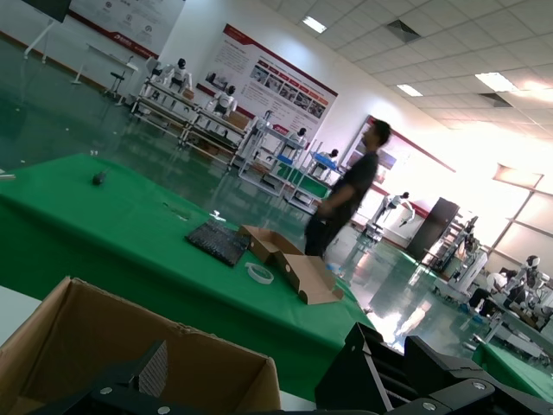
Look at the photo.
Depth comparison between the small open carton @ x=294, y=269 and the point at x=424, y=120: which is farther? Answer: point at x=424, y=120
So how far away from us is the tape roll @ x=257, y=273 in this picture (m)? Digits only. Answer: 1.06
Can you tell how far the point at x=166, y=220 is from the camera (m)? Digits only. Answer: 1.08
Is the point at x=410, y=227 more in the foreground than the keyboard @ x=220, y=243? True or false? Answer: False.
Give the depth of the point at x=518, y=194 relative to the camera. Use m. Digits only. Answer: 7.35
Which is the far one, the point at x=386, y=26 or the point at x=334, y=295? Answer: point at x=386, y=26
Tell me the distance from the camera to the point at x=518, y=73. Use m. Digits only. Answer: 4.77
